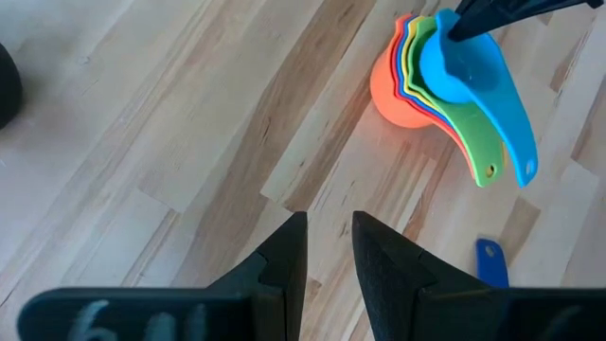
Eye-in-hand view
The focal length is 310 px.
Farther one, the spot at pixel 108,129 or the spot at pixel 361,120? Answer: spot at pixel 361,120
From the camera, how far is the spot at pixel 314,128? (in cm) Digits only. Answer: 28.0
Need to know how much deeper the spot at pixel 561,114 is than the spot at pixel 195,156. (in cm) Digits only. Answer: 7.4
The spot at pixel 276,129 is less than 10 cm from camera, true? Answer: No
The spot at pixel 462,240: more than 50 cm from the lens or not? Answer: No
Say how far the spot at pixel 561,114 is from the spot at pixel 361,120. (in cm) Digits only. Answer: 23.4
